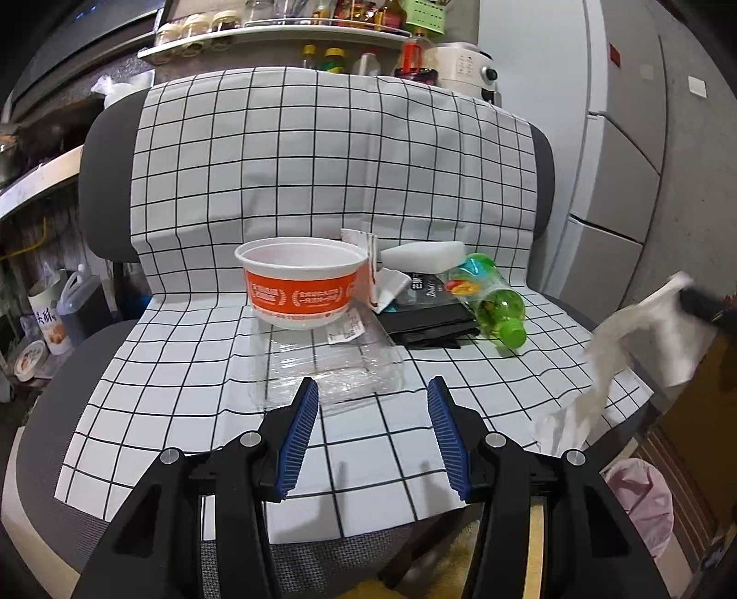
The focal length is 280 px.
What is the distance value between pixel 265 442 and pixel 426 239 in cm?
41.7

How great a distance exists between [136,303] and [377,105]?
101.7 centimetres

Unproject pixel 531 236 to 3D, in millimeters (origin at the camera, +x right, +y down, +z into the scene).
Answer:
(312, -152, 478)

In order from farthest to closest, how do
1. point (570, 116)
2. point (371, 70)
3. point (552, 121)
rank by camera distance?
point (371, 70) → point (552, 121) → point (570, 116)

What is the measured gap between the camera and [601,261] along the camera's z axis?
1.845ft

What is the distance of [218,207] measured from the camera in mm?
308

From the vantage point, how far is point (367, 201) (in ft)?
1.258

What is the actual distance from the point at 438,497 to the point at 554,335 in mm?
316

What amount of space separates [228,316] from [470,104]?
522 millimetres

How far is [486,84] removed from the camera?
1.762ft

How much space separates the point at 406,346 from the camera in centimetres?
29.4

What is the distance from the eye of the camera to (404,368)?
0.866 ft

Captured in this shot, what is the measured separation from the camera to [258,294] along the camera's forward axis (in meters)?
0.264

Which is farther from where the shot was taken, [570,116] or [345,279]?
[570,116]

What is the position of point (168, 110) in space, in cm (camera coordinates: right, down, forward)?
(-28.1, -28.2, 23.8)

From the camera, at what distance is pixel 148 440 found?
0.166 meters

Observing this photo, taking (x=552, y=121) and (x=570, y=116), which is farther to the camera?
(x=552, y=121)

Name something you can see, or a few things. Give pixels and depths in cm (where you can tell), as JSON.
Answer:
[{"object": "orange-banded white plastic bowl", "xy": [302, 288], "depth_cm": 25.4}, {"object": "white tissue", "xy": [674, 338]}, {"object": "black-gridded white cloth", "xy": [295, 184], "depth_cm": 33.2}]
